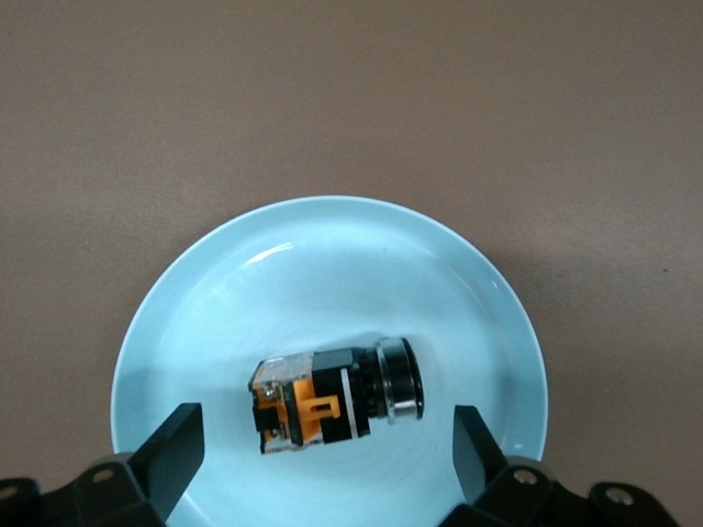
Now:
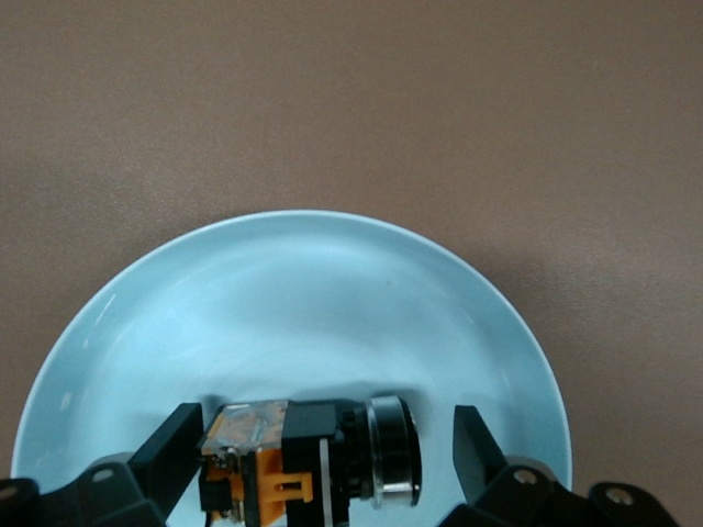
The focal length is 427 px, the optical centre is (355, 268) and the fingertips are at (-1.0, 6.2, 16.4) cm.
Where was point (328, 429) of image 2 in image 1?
[346, 362]
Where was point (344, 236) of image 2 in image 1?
[345, 215]
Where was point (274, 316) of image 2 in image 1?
[296, 286]
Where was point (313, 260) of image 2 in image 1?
[323, 238]
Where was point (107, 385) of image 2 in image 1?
[171, 355]
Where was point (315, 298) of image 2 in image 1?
[328, 268]
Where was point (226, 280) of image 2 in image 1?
[255, 261]
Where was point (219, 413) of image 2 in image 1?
[260, 365]
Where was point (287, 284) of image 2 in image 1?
[304, 259]
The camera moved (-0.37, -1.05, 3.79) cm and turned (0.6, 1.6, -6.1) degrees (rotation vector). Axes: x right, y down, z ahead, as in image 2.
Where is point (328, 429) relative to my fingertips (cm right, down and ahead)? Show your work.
In image 1: (346, 362)
Lens distortion: small
With the camera's turn undone = (346, 362) rotated by (-0.6, -1.6, 6.1) degrees = (324, 365)
Parallax in y = 365 - 429 = -64 px
Pixels from centre = 365 - 268 = 97 px
Depth = (focal length * move down - pixels from centre * move ahead) / parallax = (427 * (-1.05) - 97 * 3.79) / (-64) = (-448.35 - 367.63) / (-64) = -815.98 / (-64) = 12.7 cm
Right of the camera = (x - centre x) * depth / focal length = (328 - 355) * 12.7 / 427 = -0.8 cm
Down from the camera = (y - centre y) * depth / focal length = (429 - 268) * 12.7 / 427 = 4.8 cm
From the fingertips = (right, down, depth) - fingertips = (-0.8, 4.8, 12.7) - (-1.0, 6.2, 16.4) = (0.2, -1.4, -3.7) cm
Is that point where the fingertips would close? maybe
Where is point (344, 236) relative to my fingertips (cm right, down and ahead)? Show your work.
In image 1: (345, 215)
Lens distortion: small
With the camera's turn undone = (345, 215) rotated by (-0.6, -1.6, 6.1) degrees = (339, 218)
Parallax in y = 218 - 236 = -18 px
Pixels from centre = 218 - 268 = -50 px
Depth = (focal length * move down - pixels from centre * move ahead) / parallax = (427 * (-1.05) - (-50) * 3.79) / (-18) = (-448.35 - (-189.5)) / (-18) = -258.85 / (-18) = 14.4 cm
Right of the camera = (x - centre x) * depth / focal length = (344 - 355) * 14.4 / 427 = -0.4 cm
Down from the camera = (y - centre y) * depth / focal length = (236 - 268) * 14.4 / 427 = -1.1 cm
From the fingertips = (right, down, depth) - fingertips = (-0.4, -1.1, 14.4) - (-1.0, 6.2, 16.4) = (0.6, -7.3, -2.0) cm
Is that point where the fingertips would close? no
